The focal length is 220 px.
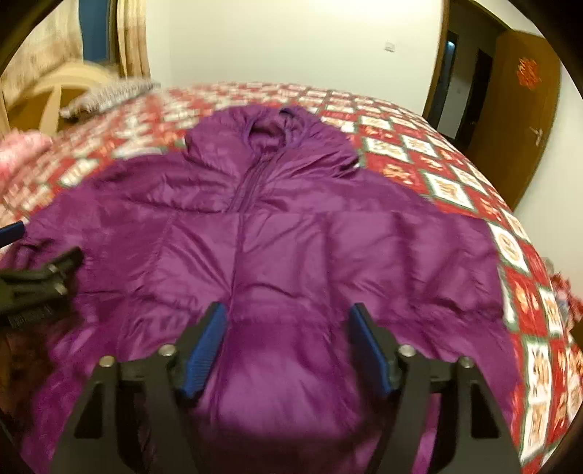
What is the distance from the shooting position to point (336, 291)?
0.134 metres

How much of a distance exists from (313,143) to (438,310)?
0.755ft

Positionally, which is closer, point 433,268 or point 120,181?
point 433,268

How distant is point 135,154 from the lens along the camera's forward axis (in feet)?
0.993

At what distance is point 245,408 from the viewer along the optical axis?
8.4 cm

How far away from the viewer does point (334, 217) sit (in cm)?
17.4

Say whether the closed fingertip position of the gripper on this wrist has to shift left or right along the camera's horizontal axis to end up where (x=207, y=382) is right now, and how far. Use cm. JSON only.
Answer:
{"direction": "left", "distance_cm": 3.8}

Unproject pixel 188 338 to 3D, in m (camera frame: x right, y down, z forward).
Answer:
(-0.039, 0.037, 0.080)

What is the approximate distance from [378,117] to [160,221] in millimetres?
618

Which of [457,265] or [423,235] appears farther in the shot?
[423,235]

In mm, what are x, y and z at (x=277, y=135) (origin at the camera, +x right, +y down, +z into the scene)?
(-10, -159, 283)

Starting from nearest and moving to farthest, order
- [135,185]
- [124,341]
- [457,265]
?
1. [124,341]
2. [457,265]
3. [135,185]

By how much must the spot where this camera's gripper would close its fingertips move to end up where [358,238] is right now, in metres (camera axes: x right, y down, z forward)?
(0.054, -0.044, 0.032)

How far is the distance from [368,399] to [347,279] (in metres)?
0.077

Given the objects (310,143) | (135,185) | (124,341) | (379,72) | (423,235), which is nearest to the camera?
(124,341)

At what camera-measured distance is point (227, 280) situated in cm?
13.7

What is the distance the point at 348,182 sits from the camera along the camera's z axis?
0.677ft

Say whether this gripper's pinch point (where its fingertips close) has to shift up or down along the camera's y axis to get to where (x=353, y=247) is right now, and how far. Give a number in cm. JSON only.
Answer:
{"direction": "up", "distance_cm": 3.8}

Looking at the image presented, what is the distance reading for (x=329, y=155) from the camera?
21.7 cm

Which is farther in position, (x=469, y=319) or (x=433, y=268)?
(x=433, y=268)

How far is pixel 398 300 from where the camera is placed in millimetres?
128

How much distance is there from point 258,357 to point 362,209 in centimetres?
14.1

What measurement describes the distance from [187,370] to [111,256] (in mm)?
137

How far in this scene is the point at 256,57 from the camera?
4.457 feet

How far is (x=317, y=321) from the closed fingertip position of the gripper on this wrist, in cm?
2.0

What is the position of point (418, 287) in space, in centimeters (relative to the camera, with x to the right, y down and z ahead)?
(9.2, 2.6, 13.3)

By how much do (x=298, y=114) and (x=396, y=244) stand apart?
0.280m
